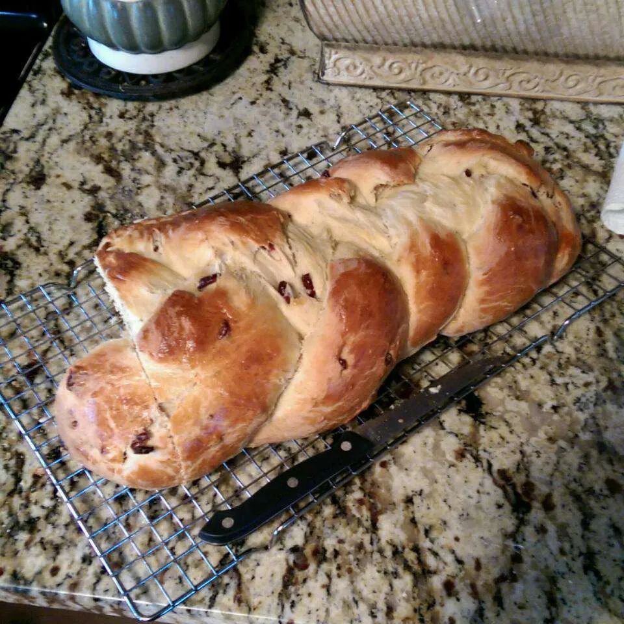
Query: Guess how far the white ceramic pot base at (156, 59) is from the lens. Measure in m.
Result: 0.788
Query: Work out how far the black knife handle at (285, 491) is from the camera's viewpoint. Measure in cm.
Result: 56.1
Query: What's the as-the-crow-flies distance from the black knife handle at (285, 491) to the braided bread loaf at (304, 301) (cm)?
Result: 11.4
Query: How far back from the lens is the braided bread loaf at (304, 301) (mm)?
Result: 554
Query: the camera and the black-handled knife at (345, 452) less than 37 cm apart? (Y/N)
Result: N
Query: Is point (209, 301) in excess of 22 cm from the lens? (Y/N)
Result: Y
